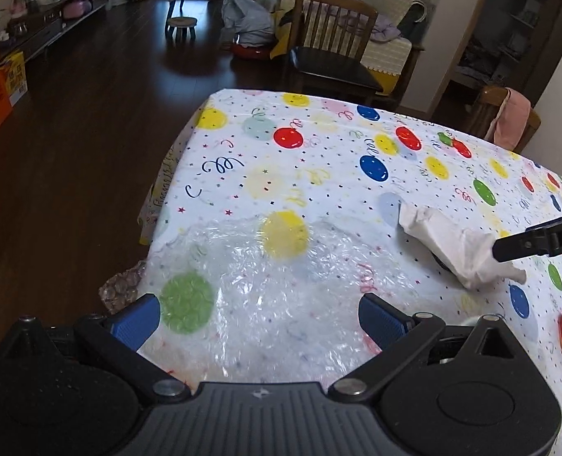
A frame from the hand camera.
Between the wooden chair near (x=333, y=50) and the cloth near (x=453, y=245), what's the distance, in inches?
61.5 in
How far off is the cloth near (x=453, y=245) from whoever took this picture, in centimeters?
27.6 cm
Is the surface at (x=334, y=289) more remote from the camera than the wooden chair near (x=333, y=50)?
no
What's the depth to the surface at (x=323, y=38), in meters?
1.429 m
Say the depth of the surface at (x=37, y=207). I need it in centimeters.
97.2 cm
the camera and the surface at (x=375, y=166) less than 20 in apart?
yes
